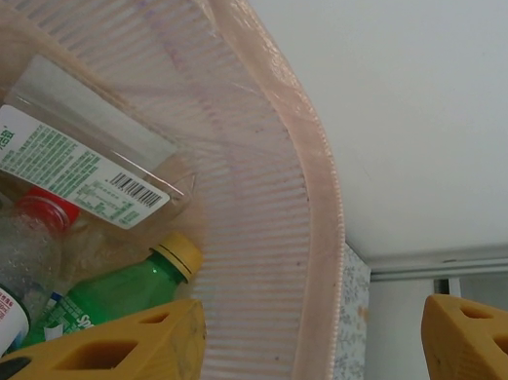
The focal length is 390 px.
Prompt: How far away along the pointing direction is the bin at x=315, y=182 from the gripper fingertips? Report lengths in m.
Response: about 0.138 m

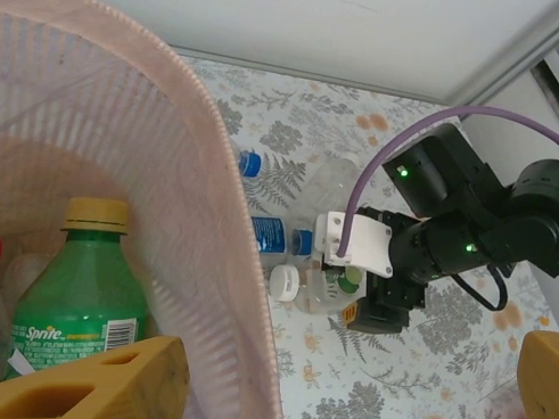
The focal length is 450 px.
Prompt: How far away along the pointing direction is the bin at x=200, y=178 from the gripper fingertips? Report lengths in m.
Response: about 0.115 m

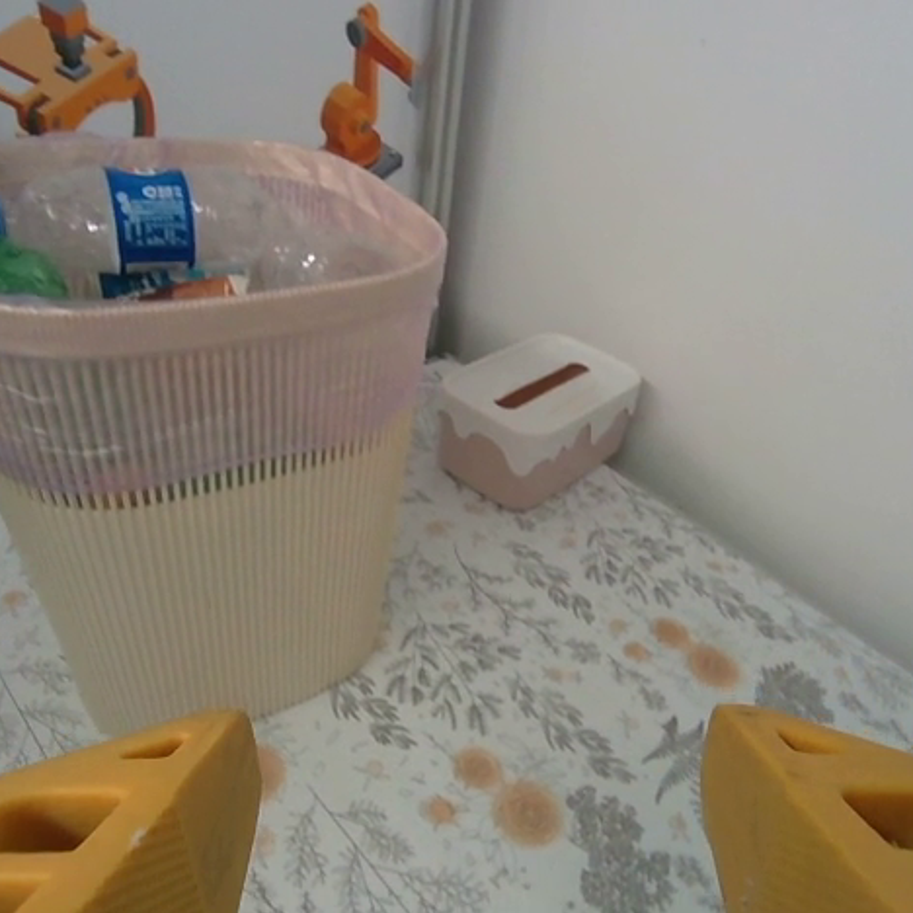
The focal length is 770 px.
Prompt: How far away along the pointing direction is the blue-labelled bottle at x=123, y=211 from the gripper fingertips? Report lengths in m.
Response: about 0.365 m

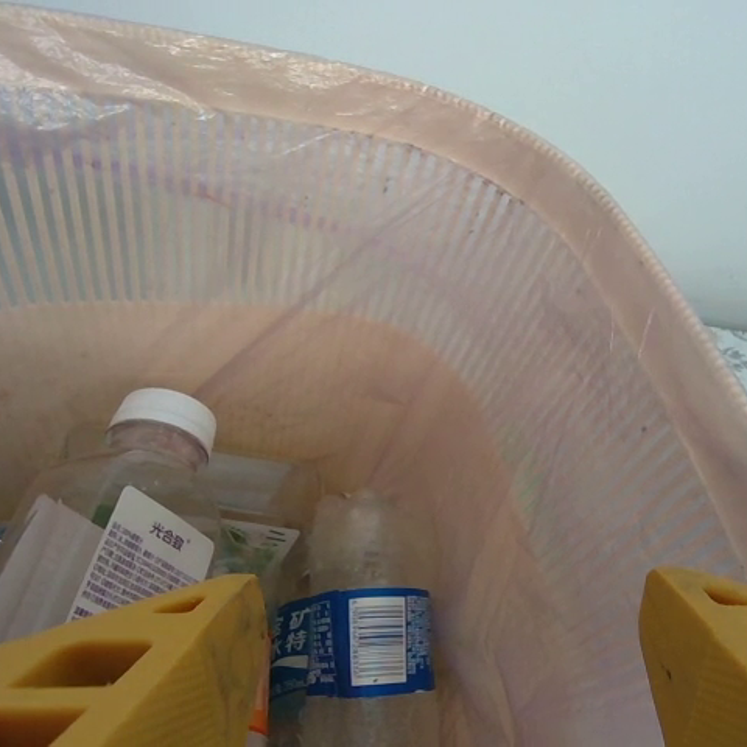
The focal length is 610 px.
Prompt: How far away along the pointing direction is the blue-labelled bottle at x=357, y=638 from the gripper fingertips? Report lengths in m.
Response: about 0.118 m

